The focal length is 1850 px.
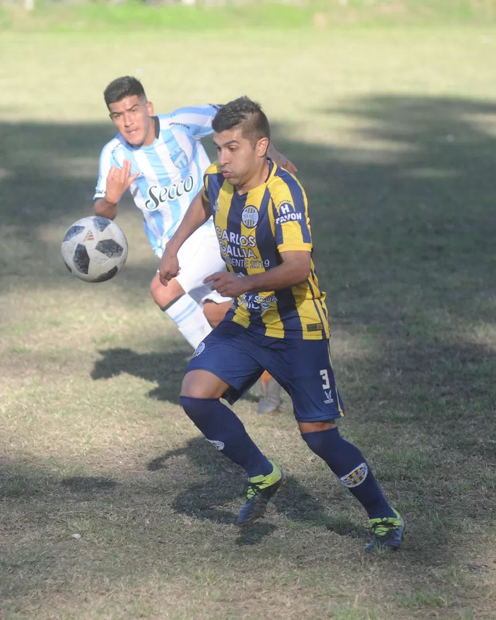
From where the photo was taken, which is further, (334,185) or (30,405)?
(334,185)

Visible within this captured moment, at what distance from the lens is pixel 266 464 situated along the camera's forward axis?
786cm

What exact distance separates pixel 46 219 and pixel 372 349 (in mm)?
8450

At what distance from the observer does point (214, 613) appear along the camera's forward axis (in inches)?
266

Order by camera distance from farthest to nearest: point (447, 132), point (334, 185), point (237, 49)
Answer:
point (237, 49) → point (447, 132) → point (334, 185)

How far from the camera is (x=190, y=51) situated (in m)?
49.9

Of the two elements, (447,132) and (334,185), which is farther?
(447,132)

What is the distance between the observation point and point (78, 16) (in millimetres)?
59969

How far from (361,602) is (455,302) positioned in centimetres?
820

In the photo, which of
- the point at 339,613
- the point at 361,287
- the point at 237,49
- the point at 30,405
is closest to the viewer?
the point at 339,613

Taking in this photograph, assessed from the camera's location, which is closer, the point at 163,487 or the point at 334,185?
the point at 163,487

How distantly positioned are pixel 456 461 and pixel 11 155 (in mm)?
18989

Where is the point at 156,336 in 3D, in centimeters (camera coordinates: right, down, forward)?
(-69, 20, 1392)

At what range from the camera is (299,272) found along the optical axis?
718 centimetres

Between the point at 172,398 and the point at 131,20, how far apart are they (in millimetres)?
50136

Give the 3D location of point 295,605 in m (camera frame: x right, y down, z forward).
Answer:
(0.18, 1.10, 6.84)

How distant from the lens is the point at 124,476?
9320 mm

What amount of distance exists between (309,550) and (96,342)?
6.17 metres

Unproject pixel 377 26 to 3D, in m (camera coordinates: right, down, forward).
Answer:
(4.25, -9.29, 60.50)

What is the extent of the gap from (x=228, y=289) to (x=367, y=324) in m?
7.03

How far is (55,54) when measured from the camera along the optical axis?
49.7 m

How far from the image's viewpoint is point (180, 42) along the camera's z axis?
53531 mm

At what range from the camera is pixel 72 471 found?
9.39 metres
